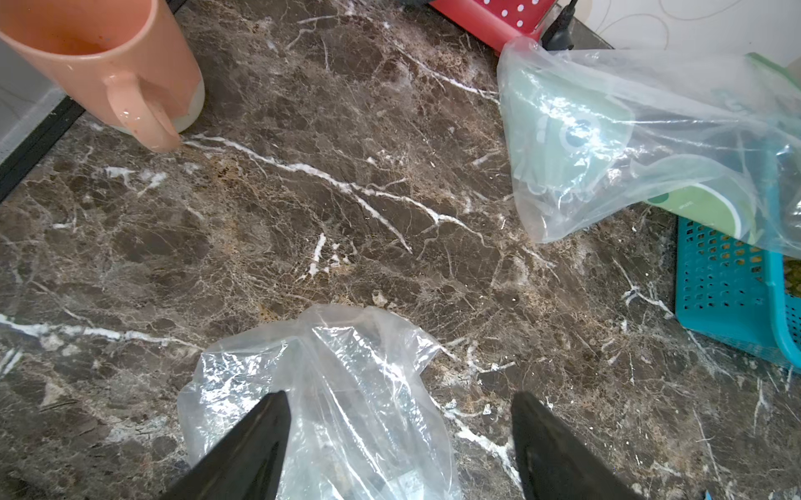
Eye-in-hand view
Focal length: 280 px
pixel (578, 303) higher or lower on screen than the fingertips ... higher
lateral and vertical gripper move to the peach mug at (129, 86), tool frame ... 0.17 m to the left, then 0.09 m up
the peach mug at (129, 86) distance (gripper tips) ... 0.24 m
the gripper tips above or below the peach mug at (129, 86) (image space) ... below
